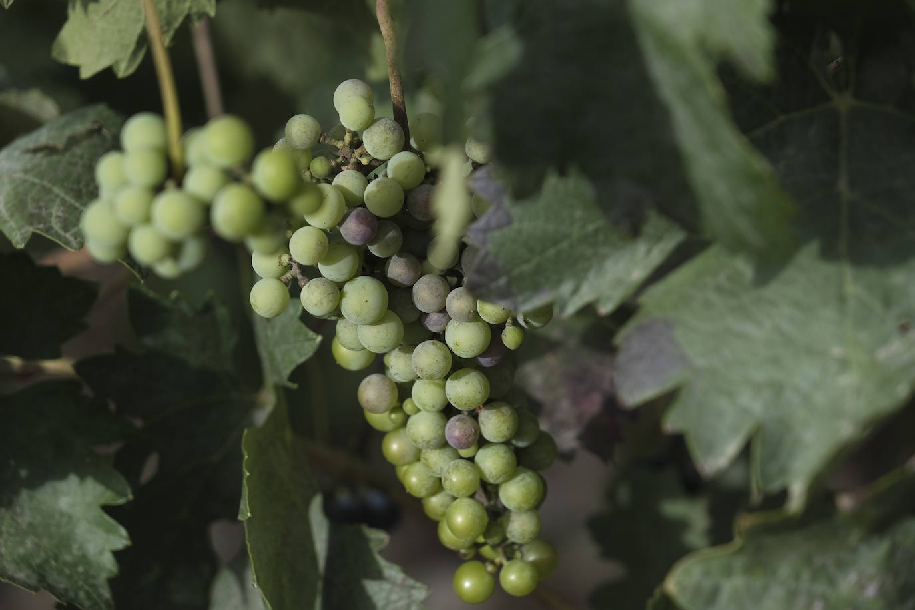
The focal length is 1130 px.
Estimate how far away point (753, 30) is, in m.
0.242
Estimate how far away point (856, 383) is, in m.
0.269
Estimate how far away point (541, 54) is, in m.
0.256
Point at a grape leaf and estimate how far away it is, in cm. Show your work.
Pixel: (565, 250)
Endpoints: (481, 255), (682, 239)
Size in the image = √((682 − 481)² + (255 − 239)²) = 202 px
Actual size ≈ 5.2 cm
Depth = focal length × actual size / size in the image = 1130 × 5.2 / 202 = 29.1 cm
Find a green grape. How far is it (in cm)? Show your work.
Pixel: (236, 212)
Endpoints: (225, 239), (247, 186)
Size in the image = √((247 − 225)² + (239 − 186)²) = 57 px
Actual size ≈ 1.2 cm
Depth = focal length × actual size / size in the image = 1130 × 1.2 / 57 = 23.8 cm
